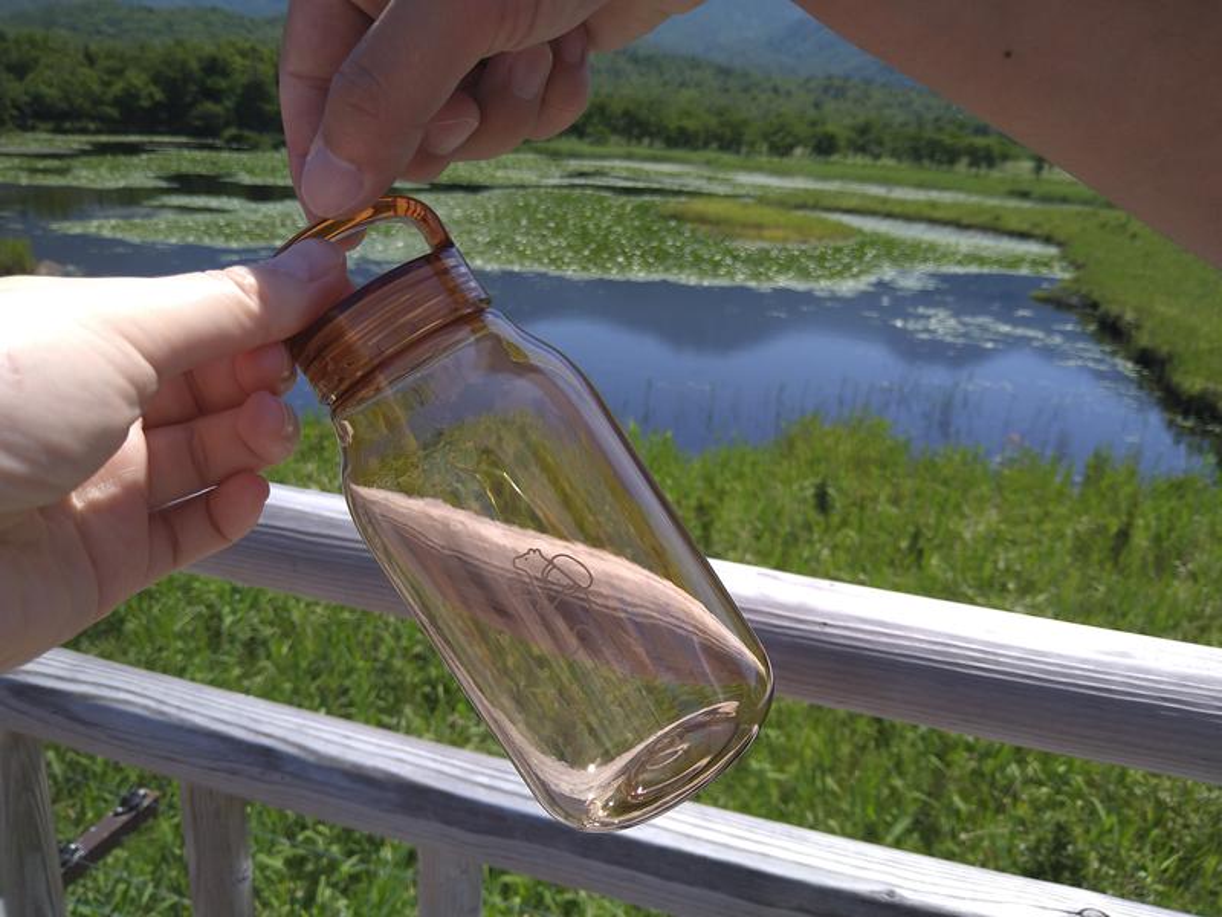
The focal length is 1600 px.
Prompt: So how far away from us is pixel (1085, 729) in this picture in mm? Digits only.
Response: 427

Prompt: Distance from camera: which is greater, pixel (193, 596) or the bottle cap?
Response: pixel (193, 596)

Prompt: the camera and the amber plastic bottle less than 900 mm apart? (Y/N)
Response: Y

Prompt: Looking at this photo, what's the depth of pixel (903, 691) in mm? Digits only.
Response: 429

